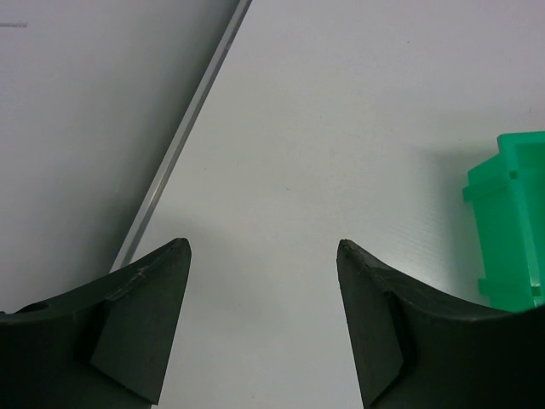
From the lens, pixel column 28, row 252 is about 354 millimetres away.
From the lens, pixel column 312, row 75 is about 379 millimetres away.
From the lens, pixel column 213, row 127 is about 377 millimetres away.
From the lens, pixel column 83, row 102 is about 342 millimetres away.
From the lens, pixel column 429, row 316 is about 62 millimetres away.
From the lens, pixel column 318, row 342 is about 318 millimetres away.
